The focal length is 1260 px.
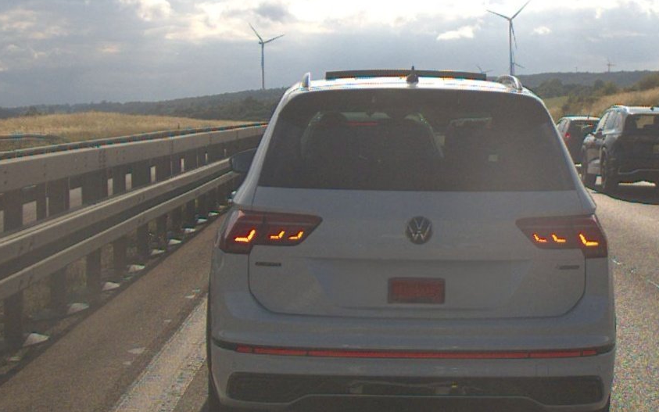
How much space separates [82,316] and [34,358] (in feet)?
5.71

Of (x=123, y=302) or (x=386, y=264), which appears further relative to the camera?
(x=123, y=302)

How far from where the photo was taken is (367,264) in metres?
5.19

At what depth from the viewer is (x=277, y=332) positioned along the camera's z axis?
532 cm

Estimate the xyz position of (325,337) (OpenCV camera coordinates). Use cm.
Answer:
(-1, 52, 530)

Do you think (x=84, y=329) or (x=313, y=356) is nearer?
(x=313, y=356)

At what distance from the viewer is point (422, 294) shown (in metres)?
5.22

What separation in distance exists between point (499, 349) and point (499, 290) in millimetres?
224

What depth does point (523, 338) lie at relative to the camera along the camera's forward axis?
5243 millimetres

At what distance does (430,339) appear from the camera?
5.24m

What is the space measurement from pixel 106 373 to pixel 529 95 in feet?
11.3

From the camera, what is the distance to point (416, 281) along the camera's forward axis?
5.07 m

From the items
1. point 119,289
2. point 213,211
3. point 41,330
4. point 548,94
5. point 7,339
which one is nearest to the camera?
point 548,94

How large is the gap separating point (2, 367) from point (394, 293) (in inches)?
154

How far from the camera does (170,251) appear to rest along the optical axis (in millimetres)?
14434

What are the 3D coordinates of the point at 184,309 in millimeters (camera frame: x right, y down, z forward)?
(-1106, 750, 9757)

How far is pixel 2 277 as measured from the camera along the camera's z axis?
724cm

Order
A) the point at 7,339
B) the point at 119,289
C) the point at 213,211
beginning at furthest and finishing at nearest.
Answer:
the point at 213,211 → the point at 119,289 → the point at 7,339

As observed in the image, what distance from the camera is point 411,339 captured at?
17.2ft

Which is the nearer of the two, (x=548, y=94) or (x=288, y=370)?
(x=288, y=370)

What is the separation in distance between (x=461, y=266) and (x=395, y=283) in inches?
10.9

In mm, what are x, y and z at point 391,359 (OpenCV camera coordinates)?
(242, 569, 4998)

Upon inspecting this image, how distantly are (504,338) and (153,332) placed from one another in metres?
4.03
